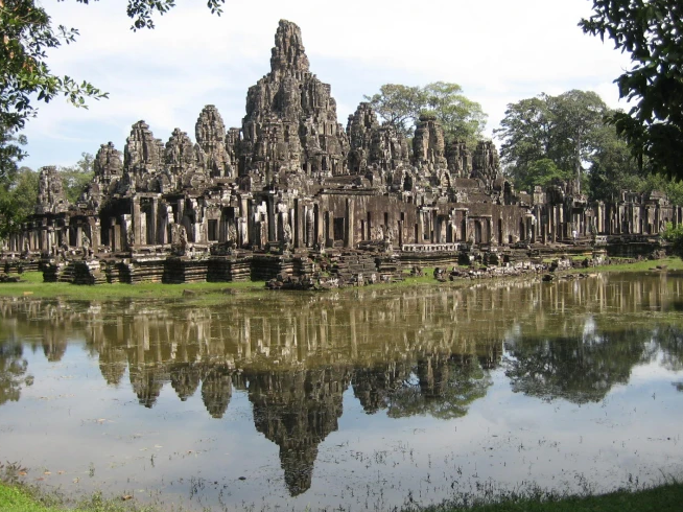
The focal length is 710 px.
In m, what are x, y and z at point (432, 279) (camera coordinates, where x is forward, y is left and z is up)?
(30.03, -3.87, -0.99)

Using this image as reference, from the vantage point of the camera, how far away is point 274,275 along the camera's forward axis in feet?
89.1

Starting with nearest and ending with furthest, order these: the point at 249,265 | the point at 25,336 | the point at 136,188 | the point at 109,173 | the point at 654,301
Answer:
the point at 25,336 < the point at 654,301 < the point at 249,265 < the point at 136,188 < the point at 109,173

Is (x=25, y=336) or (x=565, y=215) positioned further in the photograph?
(x=565, y=215)

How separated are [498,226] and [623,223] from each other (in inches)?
635

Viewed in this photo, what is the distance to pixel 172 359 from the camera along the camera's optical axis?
1347 cm

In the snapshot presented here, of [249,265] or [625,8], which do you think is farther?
[249,265]

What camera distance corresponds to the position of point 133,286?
26540 millimetres

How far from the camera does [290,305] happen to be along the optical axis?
70.2ft

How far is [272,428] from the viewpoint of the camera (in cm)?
915

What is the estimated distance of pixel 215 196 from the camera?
3400 cm

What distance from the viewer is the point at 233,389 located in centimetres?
1124

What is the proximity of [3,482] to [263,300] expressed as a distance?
15485mm

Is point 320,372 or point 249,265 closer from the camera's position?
point 320,372

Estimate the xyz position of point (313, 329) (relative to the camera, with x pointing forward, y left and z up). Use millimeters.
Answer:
(16863, 658, -1750)

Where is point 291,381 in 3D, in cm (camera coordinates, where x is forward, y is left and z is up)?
(1158, 81, -205)

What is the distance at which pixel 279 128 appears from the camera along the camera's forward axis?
135 ft

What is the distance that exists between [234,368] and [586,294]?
16.0 metres

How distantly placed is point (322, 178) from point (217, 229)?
45.5ft

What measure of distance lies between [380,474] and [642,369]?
6760mm

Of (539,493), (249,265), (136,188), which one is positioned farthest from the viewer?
(136,188)

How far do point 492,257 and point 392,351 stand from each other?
23.0 meters

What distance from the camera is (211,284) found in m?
26.9
